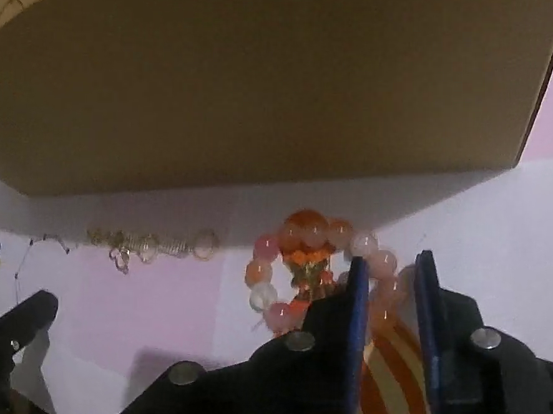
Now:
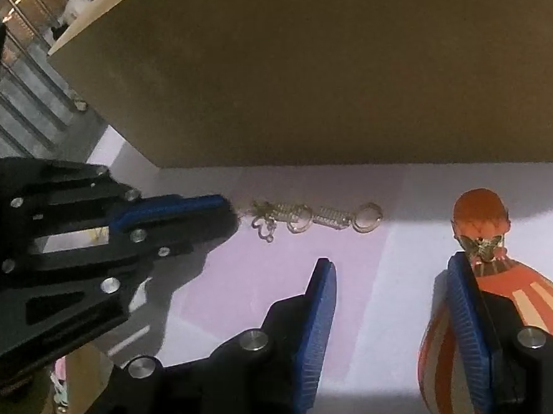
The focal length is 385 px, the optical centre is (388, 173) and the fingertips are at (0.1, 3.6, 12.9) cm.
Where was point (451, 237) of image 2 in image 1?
[280, 263]
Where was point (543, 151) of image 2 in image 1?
[379, 166]
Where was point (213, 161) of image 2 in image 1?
[76, 189]
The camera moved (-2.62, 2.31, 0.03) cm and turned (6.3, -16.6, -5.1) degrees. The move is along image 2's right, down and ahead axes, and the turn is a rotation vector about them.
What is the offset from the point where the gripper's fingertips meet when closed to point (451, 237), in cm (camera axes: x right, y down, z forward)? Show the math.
Same point in image 1: (280, 263)
Lens distortion: too large to triangulate
Depth ≈ 13.9 cm
Right of the camera = (x - centre x) × depth / focal length = (451 - 388) × 13.9 / 385 = 2.3 cm
Down from the camera = (y - centre y) × depth / focal length = (237 - 173) × 13.9 / 385 = 2.3 cm
From the fingertips = (right, down, depth) - fingertips = (2.3, 2.3, 13.9) - (0.1, 3.6, 12.9) = (2.2, -1.3, 1.0) cm
If I closed now, would that point be between the fingertips? maybe
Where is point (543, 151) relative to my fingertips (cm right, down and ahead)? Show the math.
Same point in image 1: (379, 166)
Lens distortion: too large to triangulate
Depth ≈ 13.6 cm
Right of the camera ≈ 5.8 cm
Down from the camera ≈ -0.8 cm
From the fingertips = (right, down, depth) - fingertips = (5.8, -0.8, 13.6) - (0.1, 3.6, 12.9) = (5.7, -4.4, 0.7) cm
If I closed now, would that point be between the fingertips? no
